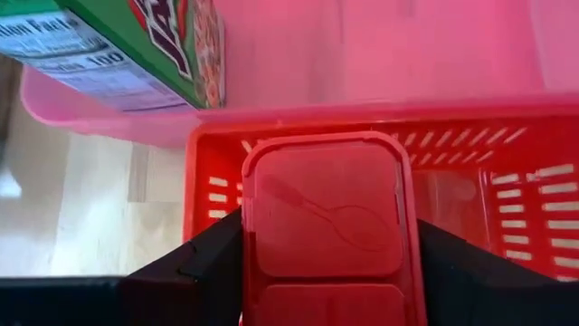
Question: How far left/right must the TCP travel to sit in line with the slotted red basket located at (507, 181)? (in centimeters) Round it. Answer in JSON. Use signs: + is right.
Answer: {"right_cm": 9}

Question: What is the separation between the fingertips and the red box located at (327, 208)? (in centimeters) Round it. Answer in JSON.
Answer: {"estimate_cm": 3}

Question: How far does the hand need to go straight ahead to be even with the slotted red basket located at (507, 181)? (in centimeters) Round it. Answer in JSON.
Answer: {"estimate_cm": 3}

